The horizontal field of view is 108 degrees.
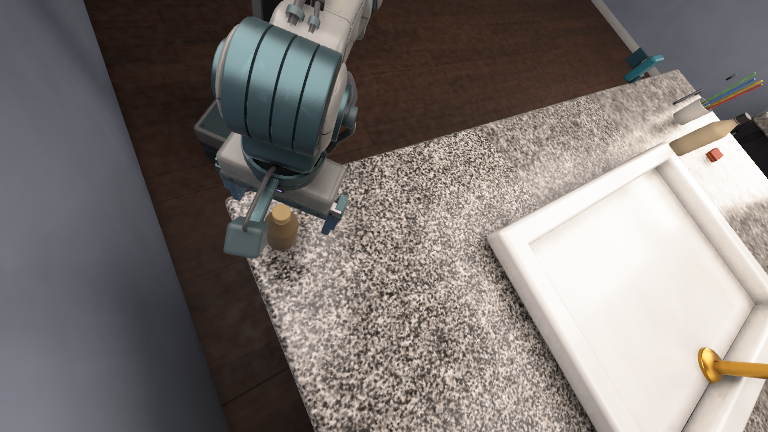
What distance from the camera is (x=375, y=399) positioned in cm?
47.6

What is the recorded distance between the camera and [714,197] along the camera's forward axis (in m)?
1.084

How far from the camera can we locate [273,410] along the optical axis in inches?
45.31

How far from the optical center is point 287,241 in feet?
1.518

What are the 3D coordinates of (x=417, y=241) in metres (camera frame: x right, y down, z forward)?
(0.072, 0.055, 0.607)

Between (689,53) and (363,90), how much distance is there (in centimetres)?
385.8

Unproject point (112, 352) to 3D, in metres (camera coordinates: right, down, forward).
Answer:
(-0.544, 0.274, 0.568)

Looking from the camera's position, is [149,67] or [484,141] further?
[149,67]

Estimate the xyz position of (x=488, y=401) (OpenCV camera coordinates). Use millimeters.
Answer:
(198, 351, 536)

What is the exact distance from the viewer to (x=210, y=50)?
5.372 feet

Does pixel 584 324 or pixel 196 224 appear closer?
pixel 584 324

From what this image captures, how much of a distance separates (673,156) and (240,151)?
132.3cm

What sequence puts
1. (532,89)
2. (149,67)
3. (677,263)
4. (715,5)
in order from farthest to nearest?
(715,5), (532,89), (149,67), (677,263)

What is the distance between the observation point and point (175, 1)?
1677 mm

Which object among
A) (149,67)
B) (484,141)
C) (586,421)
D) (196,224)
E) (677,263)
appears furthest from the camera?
(149,67)

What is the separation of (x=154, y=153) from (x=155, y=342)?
98.3 cm

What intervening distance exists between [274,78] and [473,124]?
219.8 centimetres

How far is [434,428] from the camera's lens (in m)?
0.490

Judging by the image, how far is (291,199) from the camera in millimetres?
285

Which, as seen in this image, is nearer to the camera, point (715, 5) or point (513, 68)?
point (513, 68)

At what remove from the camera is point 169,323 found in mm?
918

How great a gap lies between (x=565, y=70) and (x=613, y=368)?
10.324 feet

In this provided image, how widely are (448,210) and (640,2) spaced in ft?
15.213
